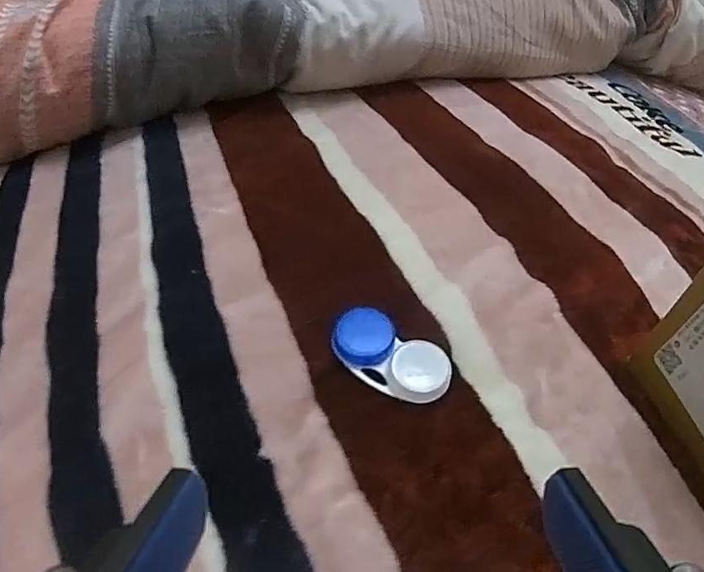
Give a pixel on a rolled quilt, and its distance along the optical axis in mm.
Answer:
(178, 22), 387 mm

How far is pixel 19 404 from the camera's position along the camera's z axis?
22.2cm

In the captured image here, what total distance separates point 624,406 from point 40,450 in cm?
30.2

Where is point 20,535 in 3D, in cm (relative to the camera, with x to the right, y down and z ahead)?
(-15.0, 10.6, 17.2)

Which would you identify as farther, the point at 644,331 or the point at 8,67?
the point at 8,67

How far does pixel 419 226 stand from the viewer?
13.27 inches

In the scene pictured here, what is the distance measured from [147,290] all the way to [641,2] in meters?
0.816

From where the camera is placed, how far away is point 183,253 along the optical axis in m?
0.309

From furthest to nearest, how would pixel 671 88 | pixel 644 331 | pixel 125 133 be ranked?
pixel 671 88
pixel 125 133
pixel 644 331

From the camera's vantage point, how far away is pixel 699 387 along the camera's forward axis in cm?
21.3

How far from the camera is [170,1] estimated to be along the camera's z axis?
15.20 inches

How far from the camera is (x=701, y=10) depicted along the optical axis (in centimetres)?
64.5

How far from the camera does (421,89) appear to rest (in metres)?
0.535

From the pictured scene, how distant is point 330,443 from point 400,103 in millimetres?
382

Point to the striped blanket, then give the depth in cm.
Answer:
(210,405), 23.1 cm

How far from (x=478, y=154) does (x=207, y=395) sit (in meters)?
0.310

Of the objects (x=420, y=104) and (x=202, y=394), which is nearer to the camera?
(x=202, y=394)

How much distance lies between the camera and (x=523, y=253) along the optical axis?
12.72 inches

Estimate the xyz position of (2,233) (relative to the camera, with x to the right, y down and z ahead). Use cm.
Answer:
(-26.9, -4.7, 32.6)
